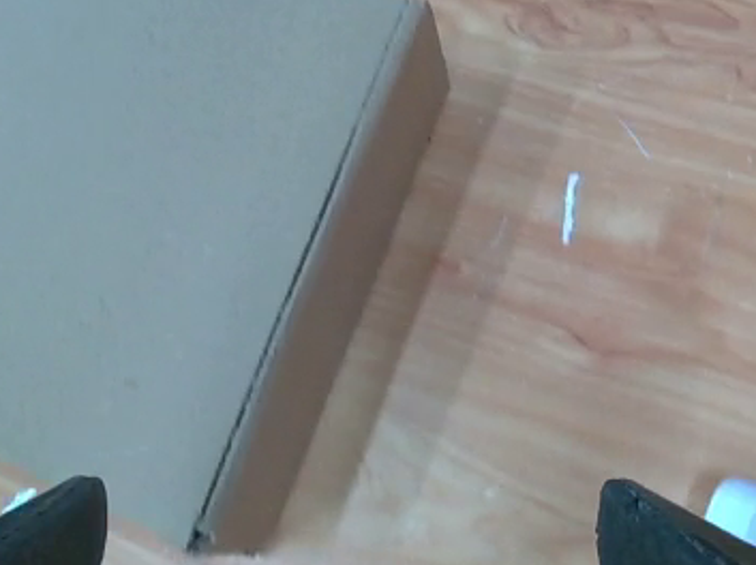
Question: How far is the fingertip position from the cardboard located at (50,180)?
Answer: 182 mm.

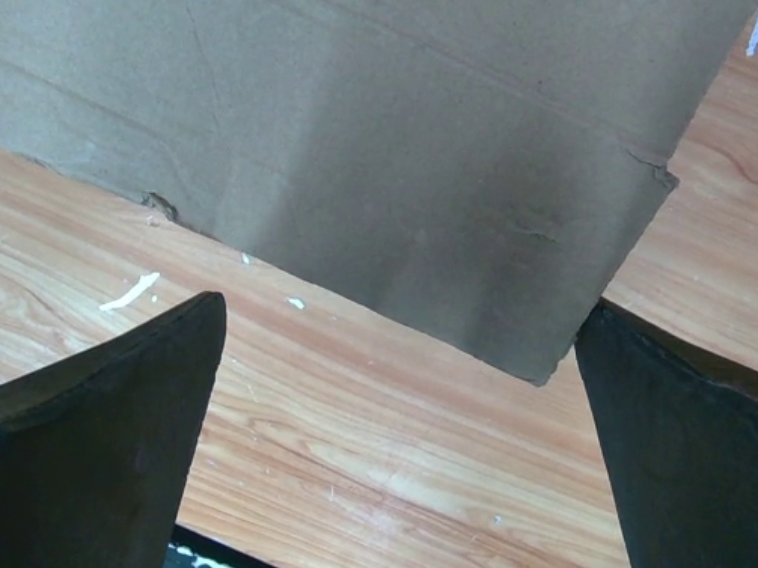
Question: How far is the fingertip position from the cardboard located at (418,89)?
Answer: 57 mm.

